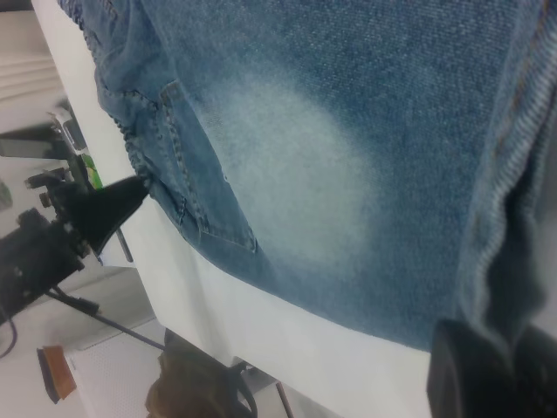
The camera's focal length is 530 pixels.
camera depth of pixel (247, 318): 48cm.
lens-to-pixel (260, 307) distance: 45cm.
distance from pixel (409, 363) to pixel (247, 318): 22cm.
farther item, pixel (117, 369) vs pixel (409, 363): Pixel (117, 369).
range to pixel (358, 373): 35cm.
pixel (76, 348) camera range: 258cm.
